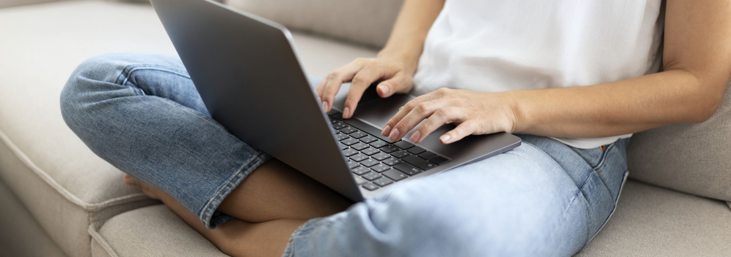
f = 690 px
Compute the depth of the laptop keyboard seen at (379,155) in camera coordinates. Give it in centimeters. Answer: 88.2 centimeters
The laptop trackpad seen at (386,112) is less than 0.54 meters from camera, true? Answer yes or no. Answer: No
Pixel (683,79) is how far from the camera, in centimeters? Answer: 90.5 centimeters
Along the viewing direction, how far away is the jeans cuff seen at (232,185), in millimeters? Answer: 918 millimeters
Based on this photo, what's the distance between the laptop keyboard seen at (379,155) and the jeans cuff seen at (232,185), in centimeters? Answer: 20.3 centimeters
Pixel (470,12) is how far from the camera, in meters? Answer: 1.108 meters
